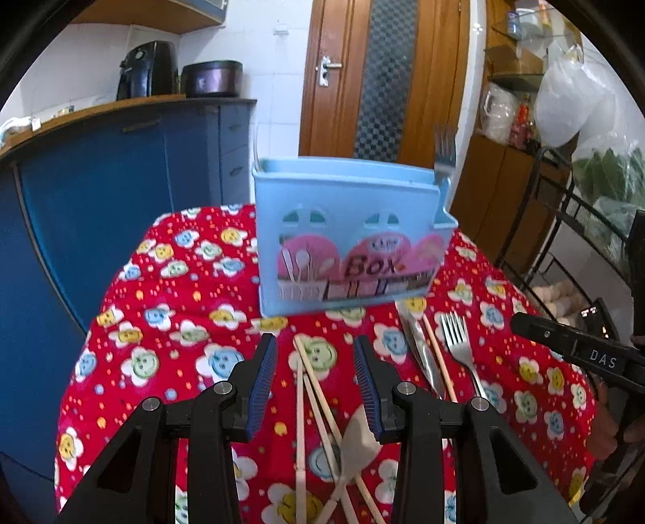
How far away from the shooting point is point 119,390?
13.9cm

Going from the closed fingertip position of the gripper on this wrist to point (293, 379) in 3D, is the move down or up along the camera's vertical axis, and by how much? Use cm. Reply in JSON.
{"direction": "down", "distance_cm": 4.6}

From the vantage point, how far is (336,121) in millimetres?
1136

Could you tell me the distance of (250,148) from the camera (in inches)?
49.83

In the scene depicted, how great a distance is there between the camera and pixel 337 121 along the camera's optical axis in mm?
1131

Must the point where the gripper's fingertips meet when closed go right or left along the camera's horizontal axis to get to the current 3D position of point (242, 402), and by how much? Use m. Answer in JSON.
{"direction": "left", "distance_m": 0.024}

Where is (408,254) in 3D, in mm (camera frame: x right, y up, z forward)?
(81, 19, 211)

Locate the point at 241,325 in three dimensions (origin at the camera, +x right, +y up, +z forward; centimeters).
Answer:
(-7.2, -4.6, 22.5)

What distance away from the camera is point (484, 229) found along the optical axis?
91.3cm

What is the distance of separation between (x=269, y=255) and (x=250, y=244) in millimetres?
160

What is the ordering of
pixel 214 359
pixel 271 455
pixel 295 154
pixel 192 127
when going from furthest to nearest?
pixel 295 154, pixel 192 127, pixel 214 359, pixel 271 455

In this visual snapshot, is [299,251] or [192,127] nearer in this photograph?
[299,251]

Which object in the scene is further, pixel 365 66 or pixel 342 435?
pixel 365 66

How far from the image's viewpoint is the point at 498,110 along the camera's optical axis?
2.426ft

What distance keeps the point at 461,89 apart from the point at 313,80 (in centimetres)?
82.6

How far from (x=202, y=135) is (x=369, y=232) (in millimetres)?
883

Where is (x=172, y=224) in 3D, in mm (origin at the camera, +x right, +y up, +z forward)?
(-246, 88, 365)

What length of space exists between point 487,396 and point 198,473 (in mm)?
232

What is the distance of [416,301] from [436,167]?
14.6cm

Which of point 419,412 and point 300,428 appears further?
point 300,428

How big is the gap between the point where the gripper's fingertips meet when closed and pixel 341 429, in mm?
77

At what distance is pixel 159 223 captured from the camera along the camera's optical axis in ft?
1.21

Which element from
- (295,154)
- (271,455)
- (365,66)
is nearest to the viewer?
(271,455)

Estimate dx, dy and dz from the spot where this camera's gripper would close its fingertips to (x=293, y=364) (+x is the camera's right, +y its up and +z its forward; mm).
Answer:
(-19, -35, 58)

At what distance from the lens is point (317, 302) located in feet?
0.74

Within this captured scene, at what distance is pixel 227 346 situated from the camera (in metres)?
0.19

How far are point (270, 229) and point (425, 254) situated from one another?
14.3 cm
